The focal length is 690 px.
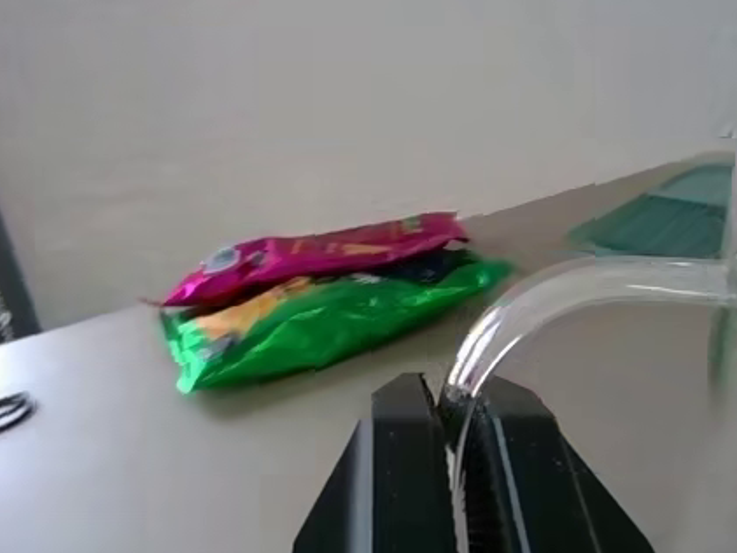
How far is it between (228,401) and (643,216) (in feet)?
0.993

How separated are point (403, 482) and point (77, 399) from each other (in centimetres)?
33.5

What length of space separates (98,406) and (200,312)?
81mm

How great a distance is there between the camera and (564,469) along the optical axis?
0.229ft

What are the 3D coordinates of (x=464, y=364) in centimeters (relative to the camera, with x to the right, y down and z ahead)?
(1.3, 1.2, 9.4)

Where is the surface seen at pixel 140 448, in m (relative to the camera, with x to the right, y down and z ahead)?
(-0.103, 0.078, 0.308)

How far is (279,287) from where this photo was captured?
0.389 meters

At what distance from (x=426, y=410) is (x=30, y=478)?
276 mm

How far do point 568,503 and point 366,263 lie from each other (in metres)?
0.342

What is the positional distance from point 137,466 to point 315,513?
252mm

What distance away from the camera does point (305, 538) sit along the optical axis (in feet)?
0.218

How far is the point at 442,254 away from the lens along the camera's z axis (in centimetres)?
41.9

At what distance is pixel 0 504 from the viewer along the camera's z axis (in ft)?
0.916

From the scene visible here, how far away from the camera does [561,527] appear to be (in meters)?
0.063

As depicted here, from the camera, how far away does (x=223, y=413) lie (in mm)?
328

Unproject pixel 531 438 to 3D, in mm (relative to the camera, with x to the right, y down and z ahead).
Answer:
(18, 18, 74)

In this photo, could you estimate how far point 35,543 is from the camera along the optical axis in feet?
0.829

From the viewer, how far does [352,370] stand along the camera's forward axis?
35.6 cm
